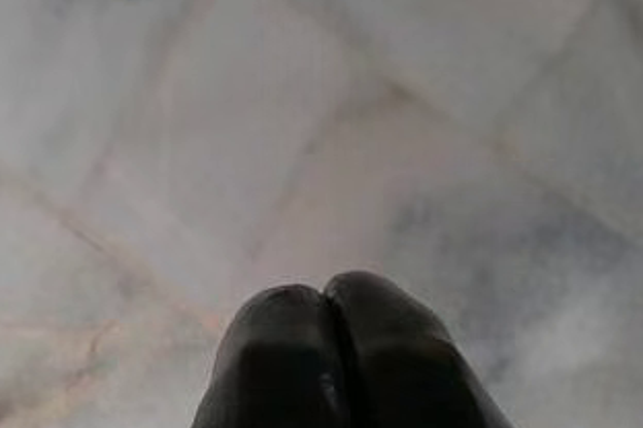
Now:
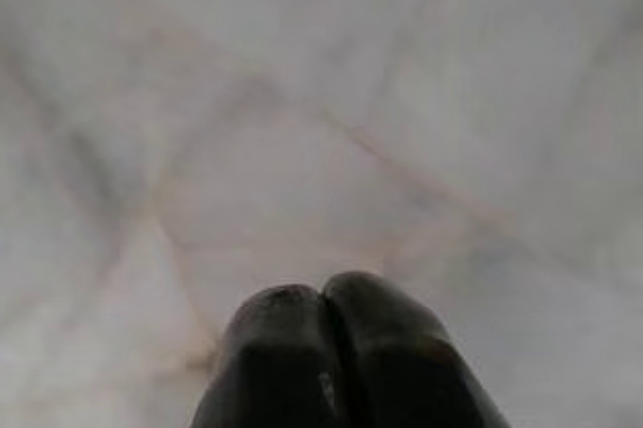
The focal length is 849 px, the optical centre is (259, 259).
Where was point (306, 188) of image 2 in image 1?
[17, 271]
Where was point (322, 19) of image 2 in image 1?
[44, 100]
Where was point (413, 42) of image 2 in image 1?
[130, 126]
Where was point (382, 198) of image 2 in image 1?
[90, 284]
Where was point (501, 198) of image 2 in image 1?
[205, 288]
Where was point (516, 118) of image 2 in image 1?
[224, 207]
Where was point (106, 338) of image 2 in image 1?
out of view
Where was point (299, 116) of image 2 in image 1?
[16, 198]
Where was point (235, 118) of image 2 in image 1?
out of view
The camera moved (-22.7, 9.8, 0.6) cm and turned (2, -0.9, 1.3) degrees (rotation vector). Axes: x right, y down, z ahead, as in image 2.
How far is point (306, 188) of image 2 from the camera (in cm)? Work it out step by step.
Match in image 1: (17, 271)
Lens distortion: small
Without the rotation = (17, 271) rotated by (-2, 0.9, -1.3) degrees = (32, 306)
Parallax in x = 32 - 306 = -274 px
Pixels from centre = 32 - 259 = -227 px
Depth = (focal length × move right - pixels from centre × move ahead) / parallax = (849 × (-22.7) - (-227) × 0.6) / (-274) = (-19272.3 - (-136.2)) / (-274) = -19136.1 / (-274) = 69.8 cm
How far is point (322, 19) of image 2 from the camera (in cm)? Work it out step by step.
Match in image 1: (44, 100)
Lens distortion: small
Without the rotation = (44, 100) rotated by (-2, 0.9, -1.3) degrees = (56, 136)
Parallax in x = 56 - 322 = -266 px
Pixels from centre = 56 - 259 = -203 px
Depth = (focal length × move right - pixels from centre × move ahead) / parallax = (849 × (-22.7) - (-203) × 0.6) / (-266) = (-19272.3 - (-121.8)) / (-266) = -19150.5 / (-266) = 72.0 cm
